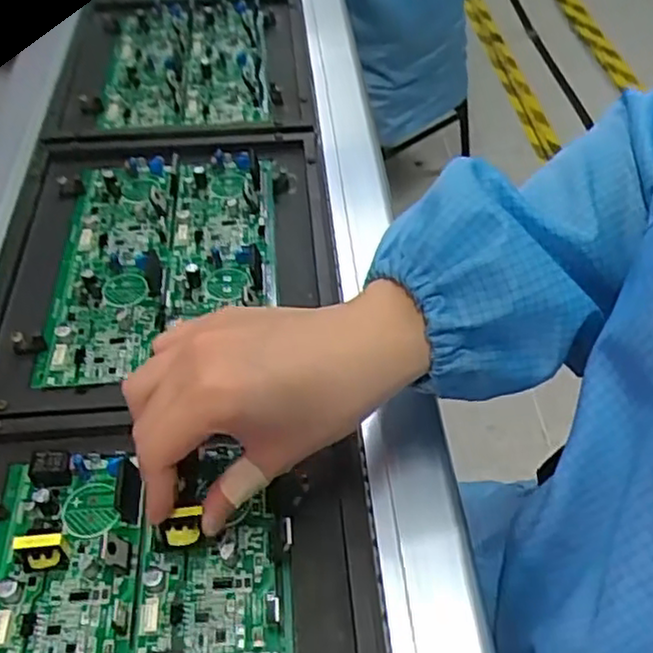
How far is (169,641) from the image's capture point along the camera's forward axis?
0.327 m

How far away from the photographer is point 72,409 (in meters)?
0.403

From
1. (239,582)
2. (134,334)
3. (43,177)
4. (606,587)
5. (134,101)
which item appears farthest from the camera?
(134,101)

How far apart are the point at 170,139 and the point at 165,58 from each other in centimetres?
14.7

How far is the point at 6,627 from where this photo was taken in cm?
32.7

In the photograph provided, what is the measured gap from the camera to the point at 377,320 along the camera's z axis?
0.330 metres

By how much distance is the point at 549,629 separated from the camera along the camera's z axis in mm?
319

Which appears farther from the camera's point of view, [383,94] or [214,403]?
[383,94]

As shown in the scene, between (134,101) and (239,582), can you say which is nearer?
(239,582)

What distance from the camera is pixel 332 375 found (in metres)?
0.314

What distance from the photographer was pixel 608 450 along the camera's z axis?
321mm

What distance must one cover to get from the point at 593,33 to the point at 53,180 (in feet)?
8.400

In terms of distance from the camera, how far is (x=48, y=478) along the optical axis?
0.374m

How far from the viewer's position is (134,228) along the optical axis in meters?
0.515

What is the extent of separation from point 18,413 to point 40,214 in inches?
7.46

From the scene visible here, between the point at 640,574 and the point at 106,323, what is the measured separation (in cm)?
34.0

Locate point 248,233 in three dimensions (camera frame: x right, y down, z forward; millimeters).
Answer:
(-57, -68, 508)

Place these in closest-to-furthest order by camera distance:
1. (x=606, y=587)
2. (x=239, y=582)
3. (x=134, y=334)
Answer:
(x=606, y=587) < (x=239, y=582) < (x=134, y=334)

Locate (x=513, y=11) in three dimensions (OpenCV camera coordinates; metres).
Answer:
(0.618, -1.043, 2.286)

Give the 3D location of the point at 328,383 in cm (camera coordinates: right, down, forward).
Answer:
(0.1, 2.6, 31.4)

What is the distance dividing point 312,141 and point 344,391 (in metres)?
0.312

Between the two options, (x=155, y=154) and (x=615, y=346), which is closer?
(x=615, y=346)

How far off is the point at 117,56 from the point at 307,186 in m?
0.286
